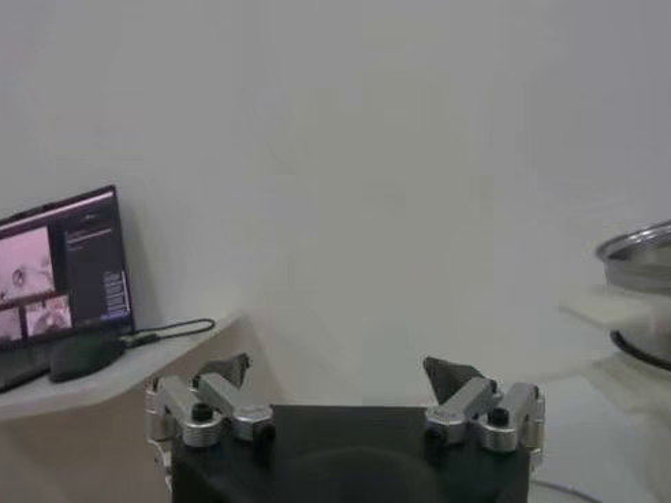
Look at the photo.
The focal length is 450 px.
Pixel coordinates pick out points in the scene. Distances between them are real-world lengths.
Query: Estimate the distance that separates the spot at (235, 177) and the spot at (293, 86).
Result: The Euclidean distance from the spot at (235, 177) to the spot at (293, 86) measures 6.9 inches.
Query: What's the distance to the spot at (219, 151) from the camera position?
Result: The depth of the spot at (219, 151) is 30.0 inches.
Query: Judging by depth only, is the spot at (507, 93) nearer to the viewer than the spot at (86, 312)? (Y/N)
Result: Y
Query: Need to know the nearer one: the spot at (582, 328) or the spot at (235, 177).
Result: Of the two, the spot at (582, 328) and the spot at (235, 177), the one nearest the camera is the spot at (582, 328).
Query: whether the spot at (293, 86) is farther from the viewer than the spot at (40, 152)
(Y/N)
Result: N
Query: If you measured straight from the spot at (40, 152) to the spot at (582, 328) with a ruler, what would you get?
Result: The distance of the spot at (40, 152) from the spot at (582, 328) is about 39.2 inches.
